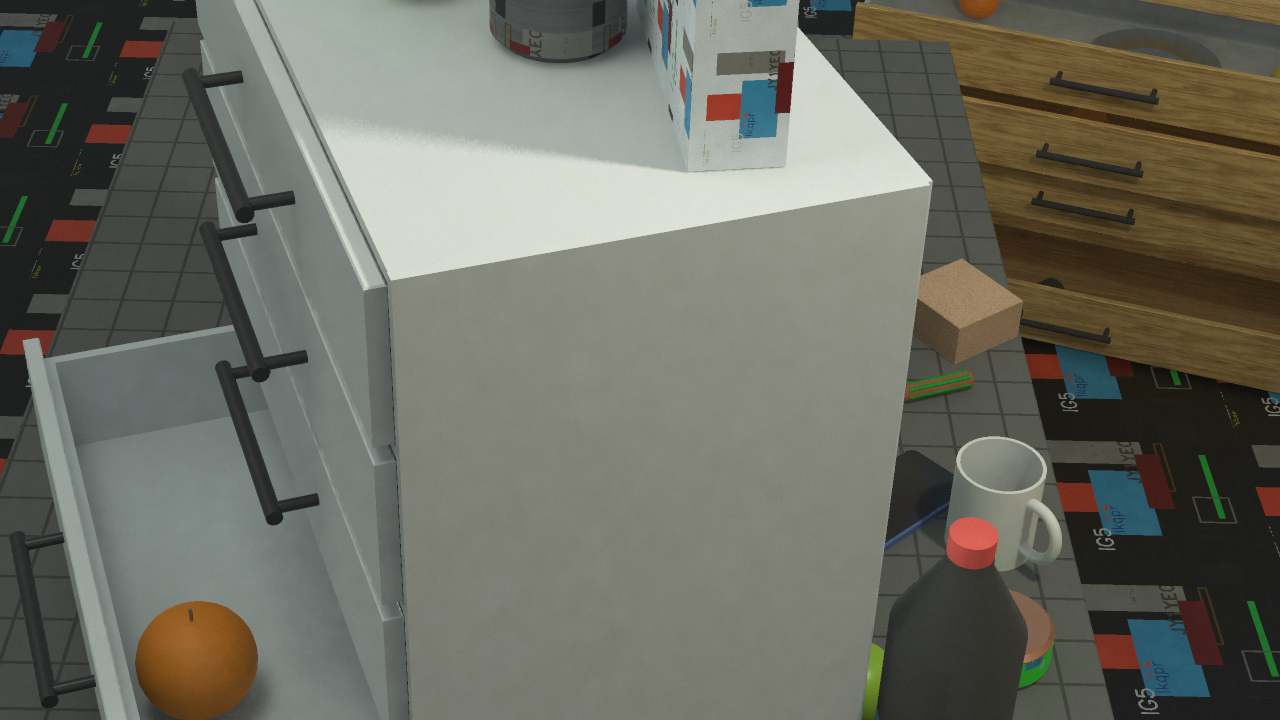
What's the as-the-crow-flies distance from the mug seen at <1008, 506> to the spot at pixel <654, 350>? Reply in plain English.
It comes to 0.6 m.
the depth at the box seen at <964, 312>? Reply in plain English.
It's roughly 1.9 m from the lens.
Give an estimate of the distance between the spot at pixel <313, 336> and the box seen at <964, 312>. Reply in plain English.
Close to 0.9 m.
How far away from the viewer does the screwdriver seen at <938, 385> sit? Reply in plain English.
I'd estimate 1.9 m.
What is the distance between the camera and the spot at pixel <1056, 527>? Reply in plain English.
Approximately 1.7 m.
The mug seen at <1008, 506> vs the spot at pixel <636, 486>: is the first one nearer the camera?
no
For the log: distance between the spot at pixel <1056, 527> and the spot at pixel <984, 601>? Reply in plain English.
Roughly 0.4 m.
